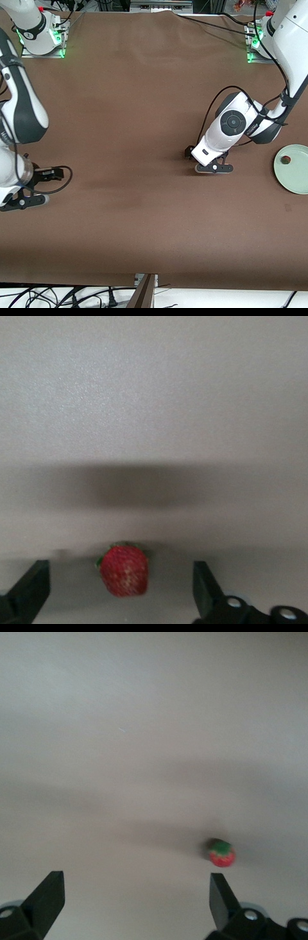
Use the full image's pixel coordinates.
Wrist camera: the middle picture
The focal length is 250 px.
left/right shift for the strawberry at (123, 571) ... 0.2 cm right.
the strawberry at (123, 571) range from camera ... 15.2 cm.
